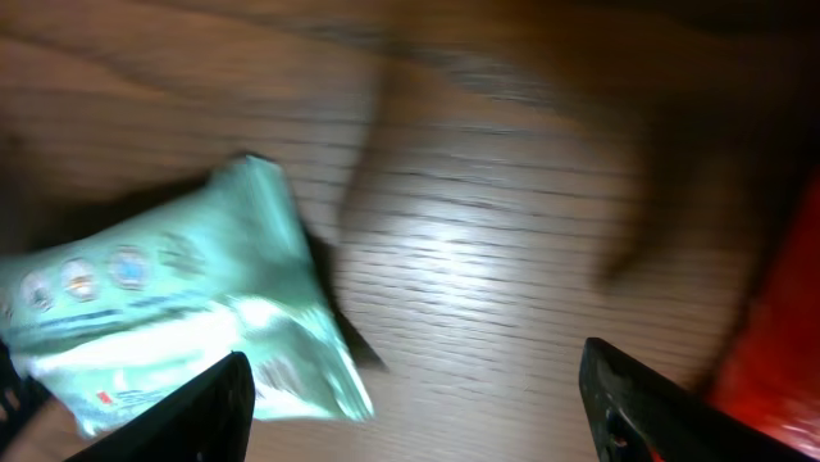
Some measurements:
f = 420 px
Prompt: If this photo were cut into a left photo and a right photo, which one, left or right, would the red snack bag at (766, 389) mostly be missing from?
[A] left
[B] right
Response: [A] left

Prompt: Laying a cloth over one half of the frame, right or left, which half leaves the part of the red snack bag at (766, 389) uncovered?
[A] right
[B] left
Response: [B] left

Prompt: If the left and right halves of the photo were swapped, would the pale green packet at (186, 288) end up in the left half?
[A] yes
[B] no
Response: [B] no

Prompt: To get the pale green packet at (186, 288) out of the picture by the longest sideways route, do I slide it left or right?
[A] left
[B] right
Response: [B] right

